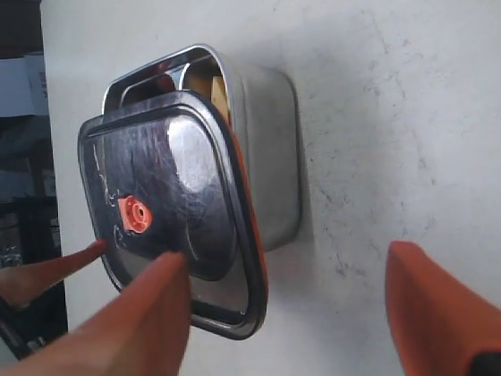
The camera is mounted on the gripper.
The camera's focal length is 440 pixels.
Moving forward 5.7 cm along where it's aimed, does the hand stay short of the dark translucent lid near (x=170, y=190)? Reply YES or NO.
YES
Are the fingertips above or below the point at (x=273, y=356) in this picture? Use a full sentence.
In the picture, the fingertips are above the point at (x=273, y=356).
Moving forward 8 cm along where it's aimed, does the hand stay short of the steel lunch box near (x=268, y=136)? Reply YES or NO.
YES
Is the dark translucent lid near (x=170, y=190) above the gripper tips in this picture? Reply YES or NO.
YES.
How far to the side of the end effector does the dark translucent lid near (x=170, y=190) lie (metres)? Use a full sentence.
Lining my fingers up with the dark translucent lid near (x=170, y=190) takes a sideways move of 0.068 m to the left.
